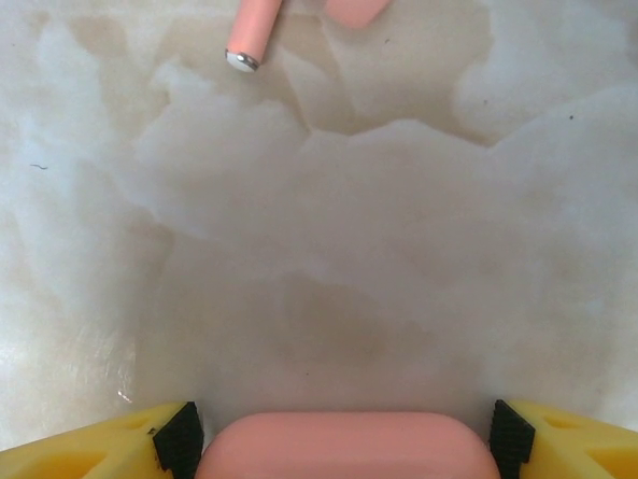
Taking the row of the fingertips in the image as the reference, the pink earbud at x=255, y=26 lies above it.
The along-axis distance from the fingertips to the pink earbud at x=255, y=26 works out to 13 mm.
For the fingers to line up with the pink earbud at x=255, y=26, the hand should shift 16 mm to the left.
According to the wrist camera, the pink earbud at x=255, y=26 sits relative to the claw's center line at 78 mm up.
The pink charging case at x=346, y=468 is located 19 mm from the end effector's fingertips.
